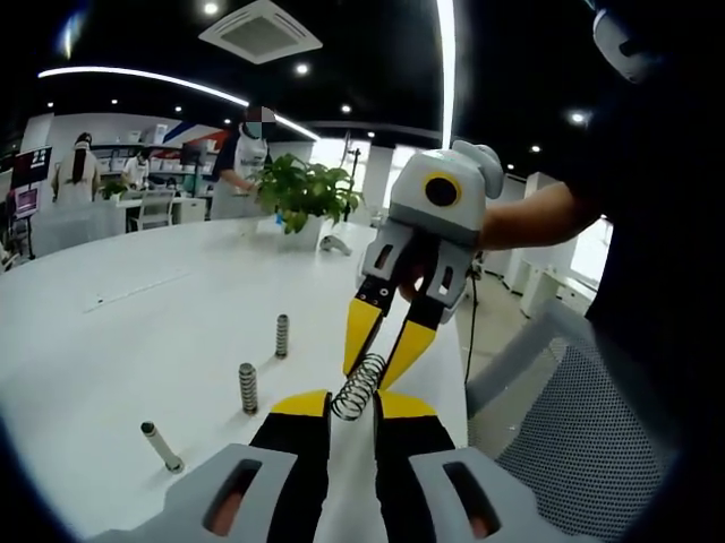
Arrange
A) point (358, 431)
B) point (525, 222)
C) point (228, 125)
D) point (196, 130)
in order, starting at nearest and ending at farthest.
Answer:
1. point (358, 431)
2. point (525, 222)
3. point (196, 130)
4. point (228, 125)

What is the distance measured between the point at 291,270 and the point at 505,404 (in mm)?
533

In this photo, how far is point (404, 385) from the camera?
271mm

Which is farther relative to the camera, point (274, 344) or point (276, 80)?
point (276, 80)

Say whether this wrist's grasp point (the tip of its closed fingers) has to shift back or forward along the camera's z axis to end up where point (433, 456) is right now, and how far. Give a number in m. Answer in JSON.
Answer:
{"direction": "back", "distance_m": 0.063}

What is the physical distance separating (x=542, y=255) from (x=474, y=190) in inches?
196.14

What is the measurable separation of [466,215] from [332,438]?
0.722ft

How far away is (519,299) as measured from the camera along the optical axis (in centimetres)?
408.3

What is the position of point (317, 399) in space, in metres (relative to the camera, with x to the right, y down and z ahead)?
(-0.018, 0.051, 0.091)

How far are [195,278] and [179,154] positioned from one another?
495.8 cm

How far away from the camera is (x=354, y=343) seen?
14.4cm

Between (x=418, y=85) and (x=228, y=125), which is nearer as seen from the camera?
(x=418, y=85)

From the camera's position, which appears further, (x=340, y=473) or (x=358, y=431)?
(x=358, y=431)

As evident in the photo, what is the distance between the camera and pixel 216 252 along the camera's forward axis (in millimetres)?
613

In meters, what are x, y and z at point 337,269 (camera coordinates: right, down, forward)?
(-0.065, -0.027, 0.666)

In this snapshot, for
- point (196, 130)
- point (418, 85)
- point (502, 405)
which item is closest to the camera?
point (502, 405)

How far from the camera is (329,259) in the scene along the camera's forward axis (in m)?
0.752

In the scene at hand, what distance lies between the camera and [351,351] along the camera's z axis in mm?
142

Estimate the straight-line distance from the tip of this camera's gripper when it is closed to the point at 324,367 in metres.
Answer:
0.178

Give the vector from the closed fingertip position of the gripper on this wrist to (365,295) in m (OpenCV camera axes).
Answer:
(0.000, -0.048, 0.047)

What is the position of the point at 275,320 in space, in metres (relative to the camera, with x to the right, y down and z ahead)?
(-0.132, 0.064, 0.356)

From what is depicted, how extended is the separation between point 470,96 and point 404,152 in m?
2.479

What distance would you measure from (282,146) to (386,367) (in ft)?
20.701

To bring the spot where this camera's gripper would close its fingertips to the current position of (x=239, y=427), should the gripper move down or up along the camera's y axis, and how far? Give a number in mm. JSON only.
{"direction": "down", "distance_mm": 74}

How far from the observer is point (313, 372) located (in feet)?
0.870

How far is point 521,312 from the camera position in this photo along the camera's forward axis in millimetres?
3341

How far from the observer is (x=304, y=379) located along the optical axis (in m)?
0.251
